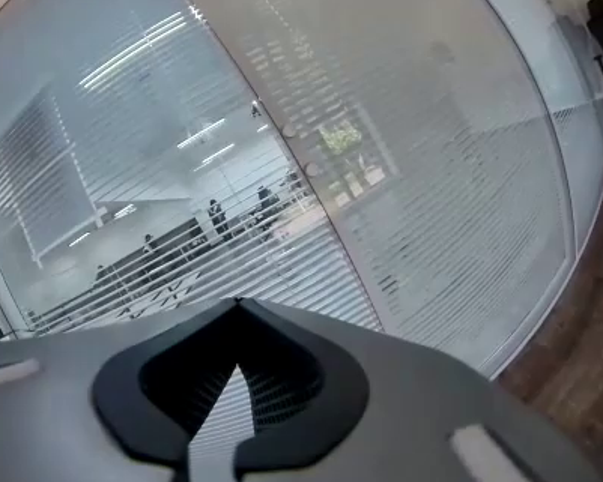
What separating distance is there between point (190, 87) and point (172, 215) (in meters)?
0.268

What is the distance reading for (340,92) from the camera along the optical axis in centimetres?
40.3

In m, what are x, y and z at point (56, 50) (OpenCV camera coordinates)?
(-0.609, -0.476, 0.228)

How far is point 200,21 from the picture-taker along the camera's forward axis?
0.309 meters

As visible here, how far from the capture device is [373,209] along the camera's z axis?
1.532 feet

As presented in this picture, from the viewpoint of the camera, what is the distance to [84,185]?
1.126 feet

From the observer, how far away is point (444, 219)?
50.6cm

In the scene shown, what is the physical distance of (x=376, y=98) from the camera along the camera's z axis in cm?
42.0

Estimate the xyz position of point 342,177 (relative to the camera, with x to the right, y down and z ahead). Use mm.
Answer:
(82, -121, 441)

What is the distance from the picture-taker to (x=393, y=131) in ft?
1.447

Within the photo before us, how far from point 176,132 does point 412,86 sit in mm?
525

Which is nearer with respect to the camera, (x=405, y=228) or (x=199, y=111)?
(x=199, y=111)

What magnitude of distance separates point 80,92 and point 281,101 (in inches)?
19.00

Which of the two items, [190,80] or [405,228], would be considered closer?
[190,80]

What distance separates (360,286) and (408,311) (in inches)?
5.94

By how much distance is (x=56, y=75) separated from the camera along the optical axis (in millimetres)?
251

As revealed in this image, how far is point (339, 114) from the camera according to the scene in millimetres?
413

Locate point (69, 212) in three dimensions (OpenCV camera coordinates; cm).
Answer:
(-51.8, -4.1, 34.6)

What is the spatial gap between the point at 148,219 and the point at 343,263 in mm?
412

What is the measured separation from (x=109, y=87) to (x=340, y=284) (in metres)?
0.671
